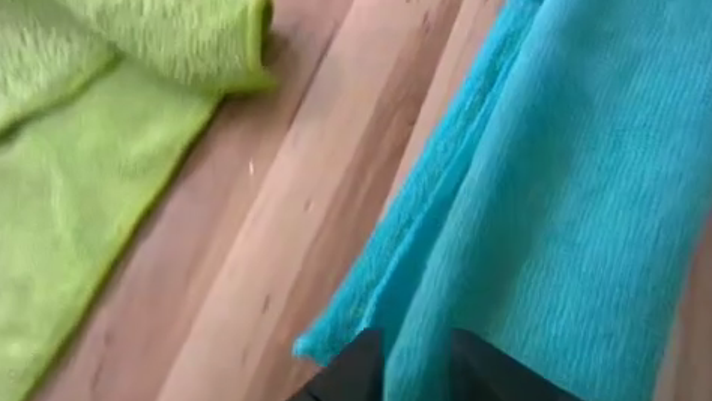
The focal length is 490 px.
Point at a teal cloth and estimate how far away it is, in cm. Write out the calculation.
Position in the image: (534, 241)
Endpoints: (429, 144), (677, 296)
Span in the image = sqrt((677 - 429)^2 + (296 - 144)^2) = 291 px
Real span ≈ 7.6 cm
Depth = focal length * real span / span in the image = 490 * 7.6 / 291 = 12.8 cm
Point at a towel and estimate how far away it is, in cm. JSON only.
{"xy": [60, 86], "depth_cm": 19.8}
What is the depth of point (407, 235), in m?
0.130
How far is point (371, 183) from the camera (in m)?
0.158
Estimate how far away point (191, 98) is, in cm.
18.4
